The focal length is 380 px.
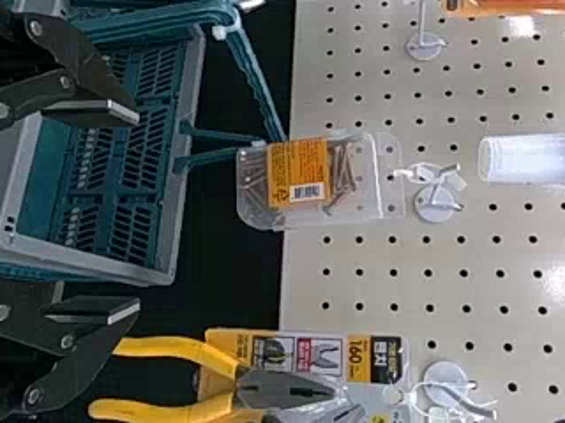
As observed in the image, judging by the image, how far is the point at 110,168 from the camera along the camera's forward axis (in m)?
0.438

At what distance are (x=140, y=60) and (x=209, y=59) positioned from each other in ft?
0.272

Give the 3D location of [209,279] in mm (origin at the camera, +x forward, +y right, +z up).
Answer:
(395, -74, -69)

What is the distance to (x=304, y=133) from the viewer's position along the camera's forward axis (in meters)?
0.386

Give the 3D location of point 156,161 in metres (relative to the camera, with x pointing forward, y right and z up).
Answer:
(0.434, -0.140, 0.056)

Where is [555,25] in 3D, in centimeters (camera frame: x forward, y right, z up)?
(36.2, 27.1, 18.5)

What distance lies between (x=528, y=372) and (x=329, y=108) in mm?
289

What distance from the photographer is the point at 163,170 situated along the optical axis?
0.428 metres

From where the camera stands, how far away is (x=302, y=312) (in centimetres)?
33.0

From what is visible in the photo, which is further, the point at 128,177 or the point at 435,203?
the point at 128,177

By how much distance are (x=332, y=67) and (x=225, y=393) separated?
0.325 m

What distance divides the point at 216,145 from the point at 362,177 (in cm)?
23.2

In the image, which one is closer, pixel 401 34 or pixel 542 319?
pixel 542 319

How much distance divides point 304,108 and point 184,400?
30.6cm

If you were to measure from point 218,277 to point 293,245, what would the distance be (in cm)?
9.5

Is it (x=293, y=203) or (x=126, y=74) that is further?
(x=126, y=74)

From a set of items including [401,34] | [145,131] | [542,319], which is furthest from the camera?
[145,131]

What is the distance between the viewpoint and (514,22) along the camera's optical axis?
0.373 metres

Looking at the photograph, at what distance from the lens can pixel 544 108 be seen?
34.0cm

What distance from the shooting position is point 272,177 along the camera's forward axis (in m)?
0.265

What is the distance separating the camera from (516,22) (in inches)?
14.67

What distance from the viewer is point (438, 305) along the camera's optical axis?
1.016 feet

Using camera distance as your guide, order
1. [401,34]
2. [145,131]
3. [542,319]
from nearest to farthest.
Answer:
[542,319] → [401,34] → [145,131]
